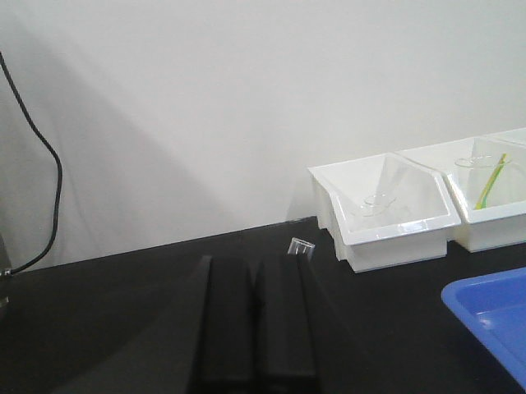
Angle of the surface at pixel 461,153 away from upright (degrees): 5
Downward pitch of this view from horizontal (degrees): 16
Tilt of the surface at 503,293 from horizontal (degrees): 75
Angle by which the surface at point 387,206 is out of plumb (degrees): 38
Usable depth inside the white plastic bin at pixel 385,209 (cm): 9.8
